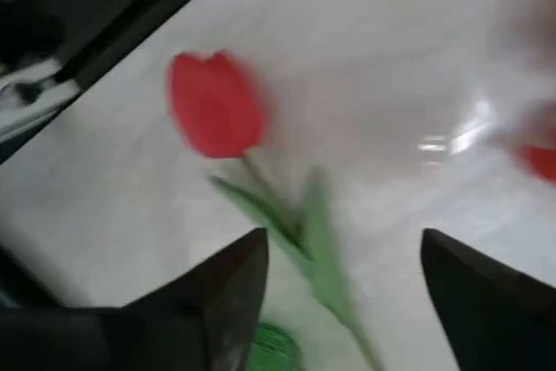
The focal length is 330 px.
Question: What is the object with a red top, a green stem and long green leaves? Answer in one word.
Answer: Tulip

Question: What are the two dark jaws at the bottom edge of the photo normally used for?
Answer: They are used for gripping and picking up objects.

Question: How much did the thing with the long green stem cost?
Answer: The photo can't tell.

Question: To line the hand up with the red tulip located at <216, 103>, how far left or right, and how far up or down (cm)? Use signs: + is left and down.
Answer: [5.0, -4.1]

